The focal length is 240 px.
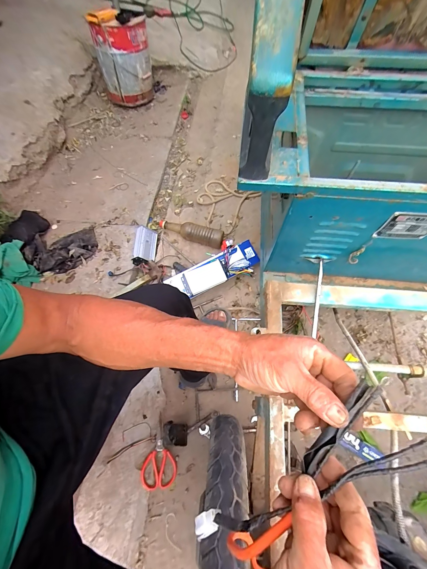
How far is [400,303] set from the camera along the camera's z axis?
0.574 m

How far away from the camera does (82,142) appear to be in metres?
1.373

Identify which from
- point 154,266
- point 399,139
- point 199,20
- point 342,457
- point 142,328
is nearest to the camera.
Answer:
point 142,328

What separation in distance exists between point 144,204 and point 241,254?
0.549 m

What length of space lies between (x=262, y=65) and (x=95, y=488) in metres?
0.989

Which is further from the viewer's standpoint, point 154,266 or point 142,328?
point 154,266

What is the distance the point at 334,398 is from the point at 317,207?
338 mm

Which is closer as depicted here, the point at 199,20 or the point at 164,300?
the point at 164,300

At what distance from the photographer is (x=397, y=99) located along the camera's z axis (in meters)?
0.508

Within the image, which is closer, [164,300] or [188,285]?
[164,300]

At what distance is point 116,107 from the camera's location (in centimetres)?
143.9

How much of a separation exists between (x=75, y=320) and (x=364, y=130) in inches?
29.84

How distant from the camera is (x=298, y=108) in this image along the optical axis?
461mm

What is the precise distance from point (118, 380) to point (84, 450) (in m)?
0.111

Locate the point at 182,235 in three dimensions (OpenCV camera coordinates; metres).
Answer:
(-0.136, -0.215, 1.050)

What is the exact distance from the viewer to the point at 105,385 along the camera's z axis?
0.370 metres

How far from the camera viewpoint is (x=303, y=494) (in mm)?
199

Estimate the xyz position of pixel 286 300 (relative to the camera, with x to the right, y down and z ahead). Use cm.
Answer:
(17.8, 4.0, 58.4)

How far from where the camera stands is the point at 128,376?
385mm

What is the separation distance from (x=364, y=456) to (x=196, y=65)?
86.81 inches

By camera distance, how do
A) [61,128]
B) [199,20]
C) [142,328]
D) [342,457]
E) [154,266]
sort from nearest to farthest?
[142,328] < [342,457] < [154,266] < [61,128] < [199,20]

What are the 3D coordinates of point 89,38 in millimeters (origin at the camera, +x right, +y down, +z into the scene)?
(-660, -1311, 1268)

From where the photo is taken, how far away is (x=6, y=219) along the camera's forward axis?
38.62 inches
